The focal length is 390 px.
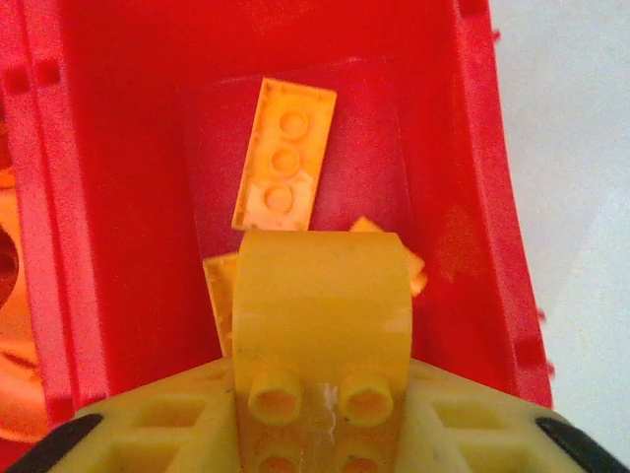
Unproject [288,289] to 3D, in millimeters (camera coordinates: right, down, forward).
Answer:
(-4, 9, 68)

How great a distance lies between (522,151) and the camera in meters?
0.17

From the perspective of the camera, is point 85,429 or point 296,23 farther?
point 296,23

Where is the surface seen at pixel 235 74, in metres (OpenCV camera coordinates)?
(-0.034, -0.071, 0.169)

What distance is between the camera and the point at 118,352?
0.10 meters

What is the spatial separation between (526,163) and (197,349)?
6.44 inches

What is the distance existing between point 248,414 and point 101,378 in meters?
0.05

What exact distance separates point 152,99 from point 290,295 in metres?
0.12

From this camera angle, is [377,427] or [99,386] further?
[99,386]

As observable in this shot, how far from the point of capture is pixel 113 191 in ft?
0.37

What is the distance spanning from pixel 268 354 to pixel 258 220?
10.1cm

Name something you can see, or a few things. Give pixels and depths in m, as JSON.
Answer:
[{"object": "flat yellow three-stud plate", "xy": [283, 168], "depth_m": 0.164}, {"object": "yellow brick", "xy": [323, 296], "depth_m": 0.068}]

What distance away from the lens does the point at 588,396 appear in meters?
0.17

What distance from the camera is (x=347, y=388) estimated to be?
0.223 feet

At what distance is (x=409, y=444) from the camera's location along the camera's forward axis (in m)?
0.07

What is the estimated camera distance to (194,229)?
6.82 inches

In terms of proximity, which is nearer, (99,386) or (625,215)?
(99,386)

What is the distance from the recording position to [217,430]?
63 millimetres
